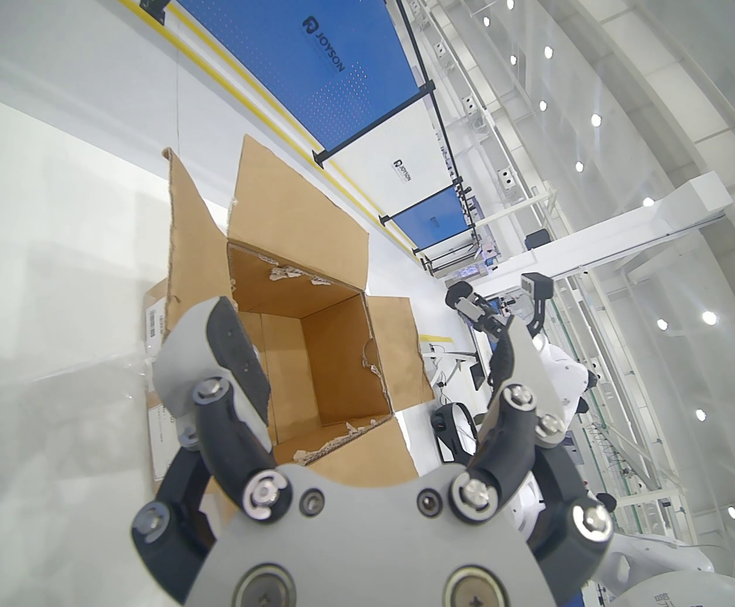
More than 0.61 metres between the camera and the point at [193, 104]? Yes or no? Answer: yes
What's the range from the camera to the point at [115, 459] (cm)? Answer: 27.0 centimetres
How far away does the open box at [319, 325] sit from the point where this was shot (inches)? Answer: 23.0 inches
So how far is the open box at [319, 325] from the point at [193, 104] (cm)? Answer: 158.0 centimetres
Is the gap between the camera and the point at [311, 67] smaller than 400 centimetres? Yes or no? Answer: yes
